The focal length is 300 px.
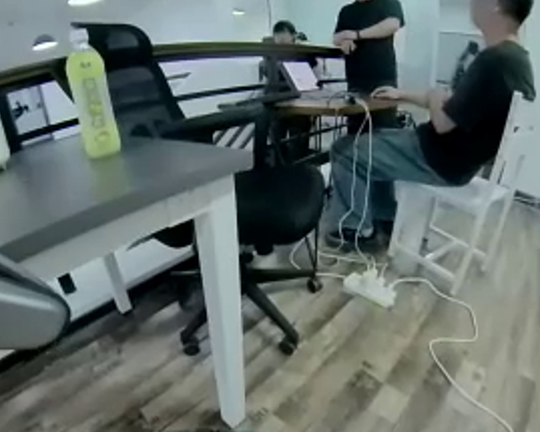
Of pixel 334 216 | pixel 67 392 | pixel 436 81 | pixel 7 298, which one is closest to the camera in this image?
pixel 7 298

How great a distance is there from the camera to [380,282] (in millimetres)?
1215

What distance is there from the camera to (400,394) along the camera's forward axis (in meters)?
0.81

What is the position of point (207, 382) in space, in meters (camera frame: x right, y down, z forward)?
(-0.185, 0.520, 0.841)

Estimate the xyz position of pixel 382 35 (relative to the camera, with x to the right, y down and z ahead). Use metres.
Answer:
(0.709, -1.121, 1.804)

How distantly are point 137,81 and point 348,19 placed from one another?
1577 millimetres

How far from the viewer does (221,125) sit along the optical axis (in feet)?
1.98

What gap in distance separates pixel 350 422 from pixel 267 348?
0.37 m

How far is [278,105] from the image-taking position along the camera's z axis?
1.10 meters

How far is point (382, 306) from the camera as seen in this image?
1.18 m

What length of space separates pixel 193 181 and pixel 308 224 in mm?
471

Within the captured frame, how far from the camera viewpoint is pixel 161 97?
1068mm

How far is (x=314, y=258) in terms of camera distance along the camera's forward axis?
137.4 cm

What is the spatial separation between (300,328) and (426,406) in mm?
499

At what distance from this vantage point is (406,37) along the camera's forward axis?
11.768 feet

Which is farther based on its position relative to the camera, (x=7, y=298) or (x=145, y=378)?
(x=145, y=378)

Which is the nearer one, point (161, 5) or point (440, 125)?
point (440, 125)

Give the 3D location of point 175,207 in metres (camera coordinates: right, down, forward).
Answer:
(-0.121, -0.013, 0.384)

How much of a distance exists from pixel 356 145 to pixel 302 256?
57.0cm

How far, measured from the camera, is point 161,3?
12.344ft

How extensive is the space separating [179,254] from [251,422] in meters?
0.84

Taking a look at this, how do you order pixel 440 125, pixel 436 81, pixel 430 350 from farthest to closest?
pixel 436 81
pixel 440 125
pixel 430 350

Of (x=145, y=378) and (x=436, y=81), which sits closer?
(x=145, y=378)
